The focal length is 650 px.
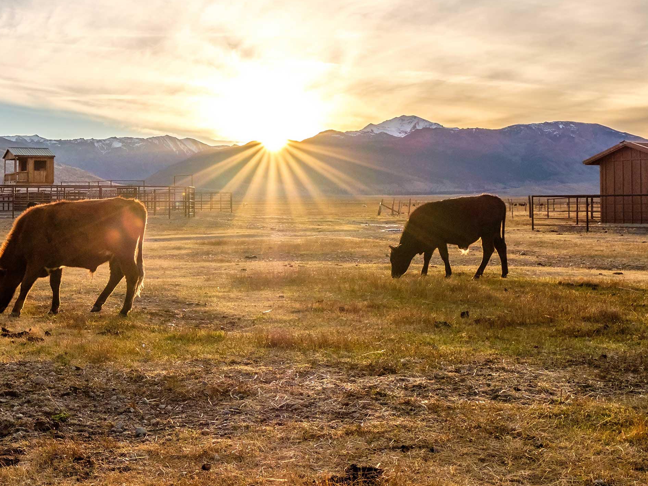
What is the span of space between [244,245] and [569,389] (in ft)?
67.2

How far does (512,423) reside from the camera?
22.9 feet

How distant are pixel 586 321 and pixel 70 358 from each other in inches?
339

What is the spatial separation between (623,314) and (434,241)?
6317 millimetres

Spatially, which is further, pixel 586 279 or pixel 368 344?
pixel 586 279

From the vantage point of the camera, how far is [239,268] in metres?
19.4

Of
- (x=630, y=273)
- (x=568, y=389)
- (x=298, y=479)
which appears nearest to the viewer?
(x=298, y=479)

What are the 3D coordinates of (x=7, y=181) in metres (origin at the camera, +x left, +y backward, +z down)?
(32.58, -61.82, -6.15)

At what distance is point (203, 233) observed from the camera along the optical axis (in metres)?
36.0

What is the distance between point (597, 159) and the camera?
4687 centimetres

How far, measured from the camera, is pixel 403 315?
12387 mm

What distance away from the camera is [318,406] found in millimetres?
7306

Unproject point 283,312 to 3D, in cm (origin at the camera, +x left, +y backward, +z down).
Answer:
(84, -1274, 132)

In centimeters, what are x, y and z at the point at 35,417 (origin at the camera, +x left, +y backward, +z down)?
(299, -647, 182)

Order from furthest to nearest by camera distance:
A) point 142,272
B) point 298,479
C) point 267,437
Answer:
point 142,272 → point 267,437 → point 298,479

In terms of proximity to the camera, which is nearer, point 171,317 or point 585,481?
point 585,481

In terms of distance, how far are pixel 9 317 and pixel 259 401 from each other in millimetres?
6177

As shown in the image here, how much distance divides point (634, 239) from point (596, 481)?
95.4 feet

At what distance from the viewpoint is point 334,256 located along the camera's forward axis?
24.4m

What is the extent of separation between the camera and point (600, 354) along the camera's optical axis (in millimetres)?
10017

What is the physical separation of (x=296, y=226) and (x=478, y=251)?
19097mm

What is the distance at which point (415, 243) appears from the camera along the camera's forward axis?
1846 centimetres

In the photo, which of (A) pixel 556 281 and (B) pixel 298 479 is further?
(A) pixel 556 281
